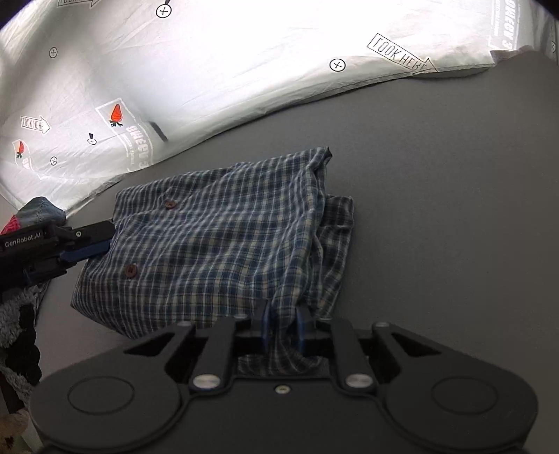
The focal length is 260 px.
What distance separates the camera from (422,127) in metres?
0.286

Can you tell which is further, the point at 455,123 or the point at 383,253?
the point at 455,123

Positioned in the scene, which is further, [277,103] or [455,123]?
[277,103]

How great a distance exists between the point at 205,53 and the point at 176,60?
0.054 metres

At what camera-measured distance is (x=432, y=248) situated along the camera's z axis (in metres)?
0.197

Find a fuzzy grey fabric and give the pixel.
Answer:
(14, 314)

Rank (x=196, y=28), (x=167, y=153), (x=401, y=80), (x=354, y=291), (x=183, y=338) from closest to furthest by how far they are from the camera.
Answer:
(x=183, y=338) → (x=354, y=291) → (x=196, y=28) → (x=401, y=80) → (x=167, y=153)

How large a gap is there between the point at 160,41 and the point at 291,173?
36.4 cm

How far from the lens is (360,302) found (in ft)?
0.650

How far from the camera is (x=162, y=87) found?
1.283 feet

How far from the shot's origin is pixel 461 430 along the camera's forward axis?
3.2 cm

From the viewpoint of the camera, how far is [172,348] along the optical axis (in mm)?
68

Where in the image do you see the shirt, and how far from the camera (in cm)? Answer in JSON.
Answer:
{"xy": [217, 244], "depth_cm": 19.7}

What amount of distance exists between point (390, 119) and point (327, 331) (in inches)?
13.01

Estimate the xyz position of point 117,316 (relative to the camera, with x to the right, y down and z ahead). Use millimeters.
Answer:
(-151, 67, 192)

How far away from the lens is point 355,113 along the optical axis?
0.353 metres

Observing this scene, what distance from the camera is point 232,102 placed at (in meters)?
0.448

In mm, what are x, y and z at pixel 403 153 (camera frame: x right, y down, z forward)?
(139, -105, 272)

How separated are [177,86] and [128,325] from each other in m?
0.428
